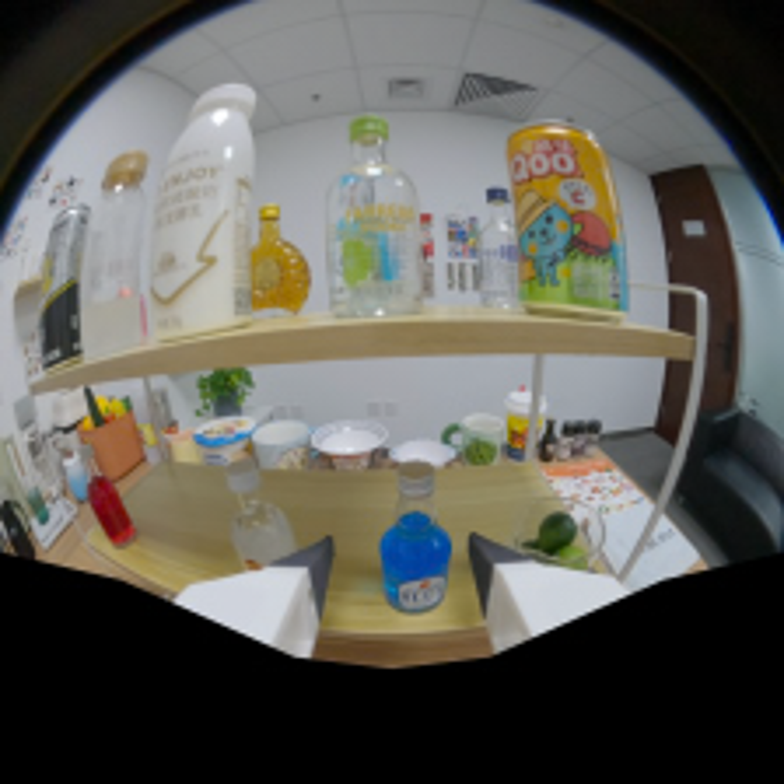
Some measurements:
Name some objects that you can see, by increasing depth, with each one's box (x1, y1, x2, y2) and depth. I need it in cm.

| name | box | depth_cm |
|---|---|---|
| white plastic bottle | [150, 84, 256, 340] | 8.5 |
| orange drink can | [508, 119, 630, 322] | 9.0 |
| clear glass bottle | [326, 116, 424, 318] | 9.9 |
| clear glass bowl | [511, 494, 606, 570] | 13.5 |
| blue liquid bottle | [378, 462, 452, 612] | 14.2 |
| clear glass bottle | [228, 458, 298, 570] | 14.4 |
| clear glass bottle | [480, 189, 522, 312] | 18.9 |
| yellow liquid bottle | [252, 203, 312, 315] | 20.6 |
| white bowl | [312, 420, 388, 469] | 59.3 |
| white bowl | [392, 441, 458, 469] | 60.2 |
| green potted plant | [196, 368, 256, 416] | 126.8 |

